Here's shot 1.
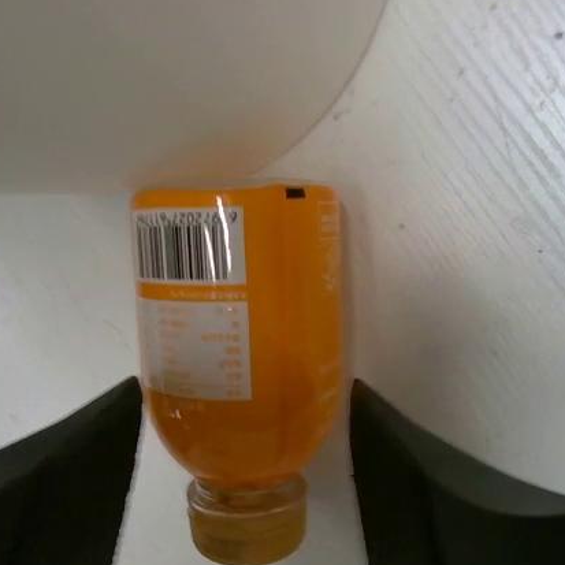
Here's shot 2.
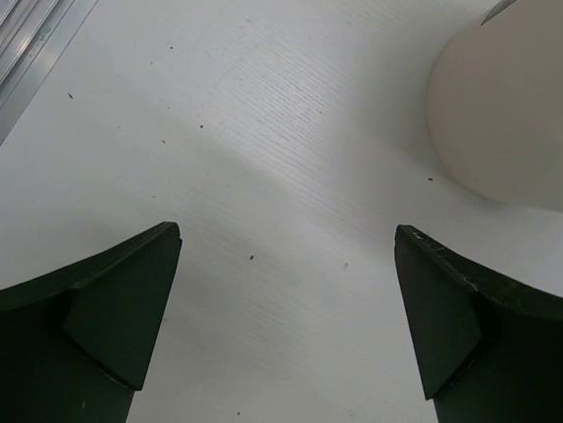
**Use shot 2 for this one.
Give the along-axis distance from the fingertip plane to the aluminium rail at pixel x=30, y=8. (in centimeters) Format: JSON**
{"answer_cm": 20.4}

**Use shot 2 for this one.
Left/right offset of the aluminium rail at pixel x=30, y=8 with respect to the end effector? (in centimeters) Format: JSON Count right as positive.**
{"right_cm": -19.8}

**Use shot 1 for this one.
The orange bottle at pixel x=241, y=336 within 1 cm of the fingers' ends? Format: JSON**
{"answer": false}

